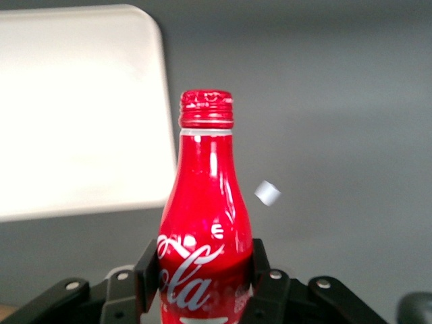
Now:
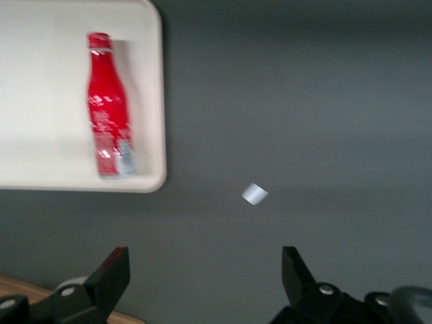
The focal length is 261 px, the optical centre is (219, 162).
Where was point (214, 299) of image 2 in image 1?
hidden
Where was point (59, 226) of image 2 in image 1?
[76, 257]
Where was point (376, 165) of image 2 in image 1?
[392, 158]
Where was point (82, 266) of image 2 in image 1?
hidden
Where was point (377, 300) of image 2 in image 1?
on the gripper
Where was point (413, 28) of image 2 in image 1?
[417, 20]
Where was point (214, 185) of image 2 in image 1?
hidden
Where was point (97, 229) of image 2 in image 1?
[117, 256]
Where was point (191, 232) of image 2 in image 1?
hidden
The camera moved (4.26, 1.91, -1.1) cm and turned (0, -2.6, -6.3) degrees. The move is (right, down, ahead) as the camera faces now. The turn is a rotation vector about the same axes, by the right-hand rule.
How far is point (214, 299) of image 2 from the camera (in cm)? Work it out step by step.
Match in image 1: hidden, so can't triangulate
Depth by eye ≈ 45.3 cm
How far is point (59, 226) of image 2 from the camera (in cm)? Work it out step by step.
Match in image 1: (76, 257)
Lens distortion: small
Corrected for the turn = (76, 257) rotated by (0, 2.6, 6.3) degrees = (82, 239)
Shift in x = 82 - 59 = 23 px
Pixels from centre = 82 - 219 = -137 px
Depth = (focal length × move right - pixels from centre × move ahead) / shift = (261 × 4.26 - (-137) × (-1.1)) / 23 = (1111.86 - 150.7) / 23 = 961.16 / 23 = 41.8 cm
